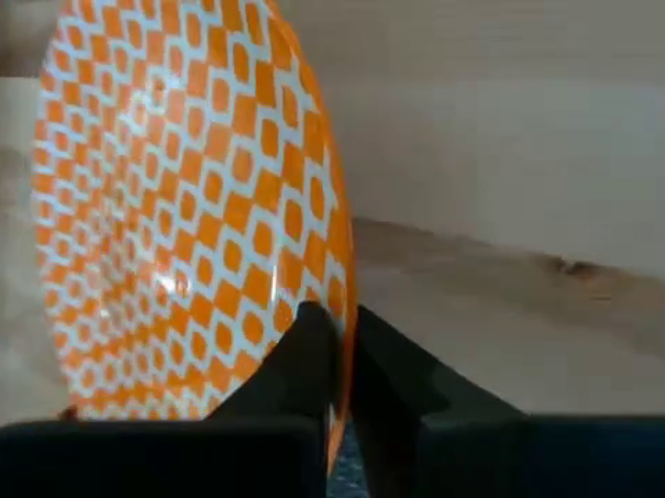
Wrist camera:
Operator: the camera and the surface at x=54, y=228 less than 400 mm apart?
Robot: Yep
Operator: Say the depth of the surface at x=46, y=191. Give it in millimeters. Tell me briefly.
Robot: Roughly 189 mm.
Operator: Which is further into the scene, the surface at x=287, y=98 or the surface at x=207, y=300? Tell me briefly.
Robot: The surface at x=207, y=300 is deeper.
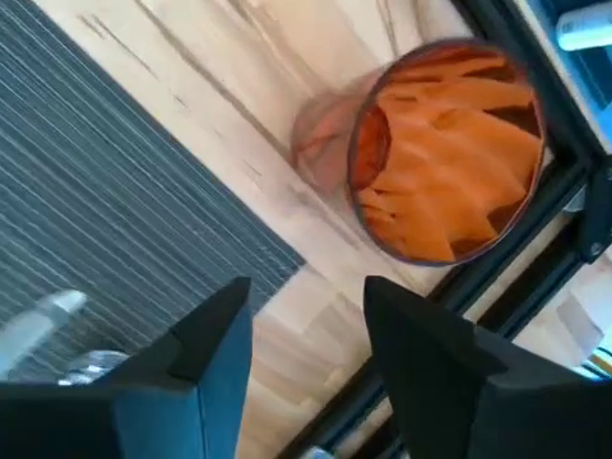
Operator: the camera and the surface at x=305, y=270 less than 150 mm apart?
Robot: Nope
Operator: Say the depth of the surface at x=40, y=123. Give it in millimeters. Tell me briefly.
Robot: Roughly 211 mm.
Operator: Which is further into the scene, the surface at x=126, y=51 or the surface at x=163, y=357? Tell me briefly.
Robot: The surface at x=126, y=51 is deeper.
